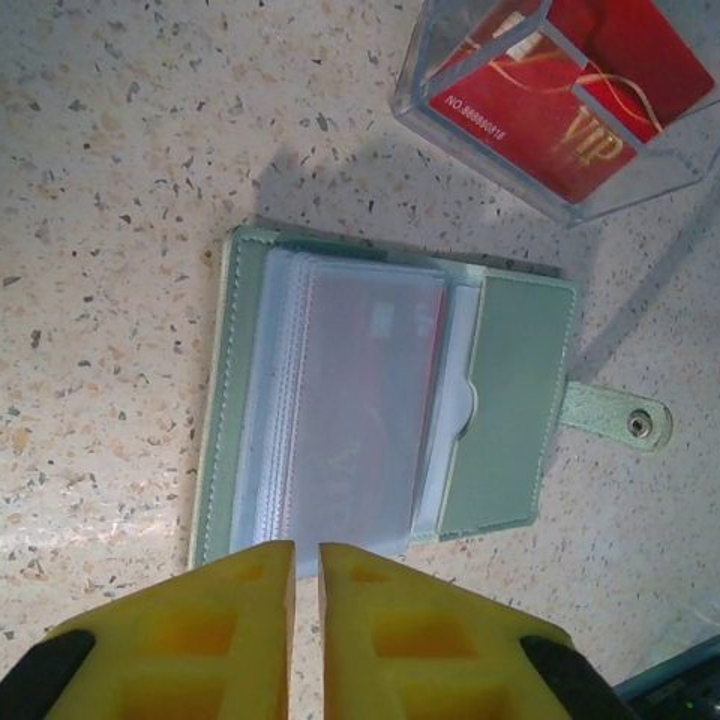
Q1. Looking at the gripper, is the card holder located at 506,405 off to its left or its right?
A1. right

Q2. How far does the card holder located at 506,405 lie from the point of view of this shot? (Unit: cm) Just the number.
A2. 22.5

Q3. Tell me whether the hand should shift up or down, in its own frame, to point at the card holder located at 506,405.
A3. down

